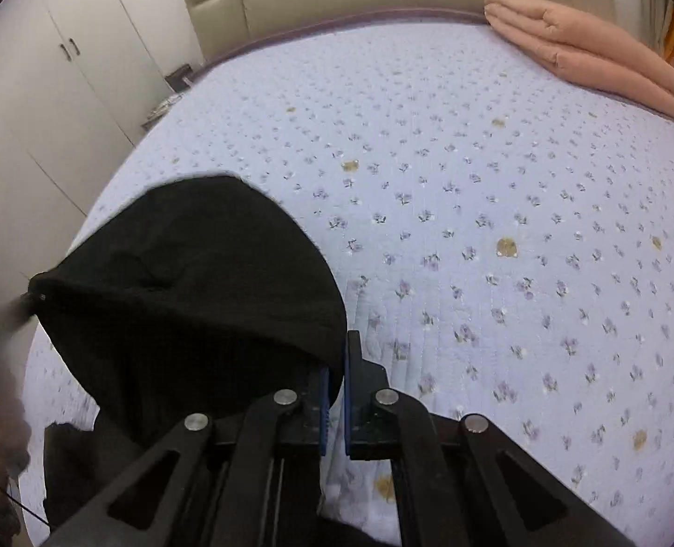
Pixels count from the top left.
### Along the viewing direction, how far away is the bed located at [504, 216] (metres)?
Estimated at 0.278 metres.

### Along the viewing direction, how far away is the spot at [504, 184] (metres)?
Estimated at 0.302 metres.

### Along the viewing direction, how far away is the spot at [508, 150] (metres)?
Estimated at 0.331 metres.

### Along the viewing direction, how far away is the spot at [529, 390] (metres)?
Estimated at 0.182 metres.

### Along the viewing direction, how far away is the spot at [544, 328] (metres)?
Estimated at 0.206 metres.

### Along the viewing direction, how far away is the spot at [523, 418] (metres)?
Estimated at 0.170 metres.

